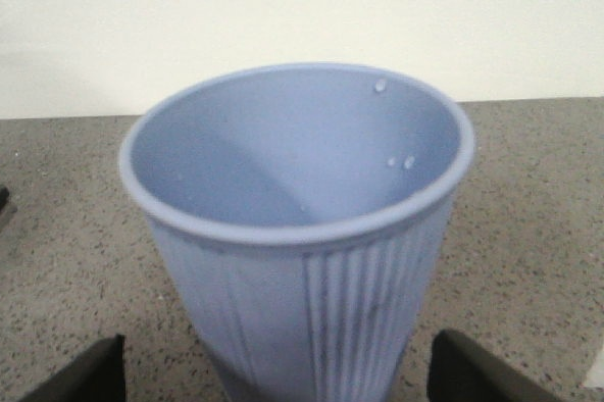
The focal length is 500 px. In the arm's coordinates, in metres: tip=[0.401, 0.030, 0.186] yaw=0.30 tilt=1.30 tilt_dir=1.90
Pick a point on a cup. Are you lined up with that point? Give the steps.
Cup: pixel (298, 255)
Spot straight below the gripper: (284, 369)
Offset right in the image: about 0.006 m
Offset up in the image: about -0.001 m
Image right, in the arm's axes = (cos(yaw), sin(yaw)) = (cos(0.30), sin(0.30)) = (0.955, 0.296)
Image up, in the arm's axes = (-sin(yaw), cos(yaw)) = (-0.296, 0.955)
Move = offset right * image right + offset up * image up = 0.006 * (0.955, 0.296) + (-0.001) * (-0.296, 0.955) = (0.006, 0.001) m
New position = tip + move = (0.401, 0.030) + (0.006, 0.001) = (0.407, 0.031) m
Distance to move = sqrt(0.006^2 + 0.001^2) = 0.006 m
Lined up (within 0.02 m)? 0.006 < 0.02, so yes
